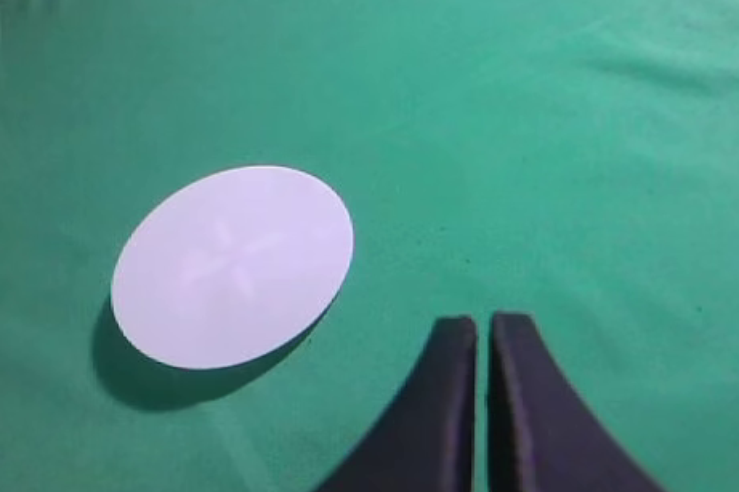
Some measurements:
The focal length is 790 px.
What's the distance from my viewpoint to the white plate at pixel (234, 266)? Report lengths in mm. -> ~388 millimetres.
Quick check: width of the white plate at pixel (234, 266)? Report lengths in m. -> ~0.118 metres.
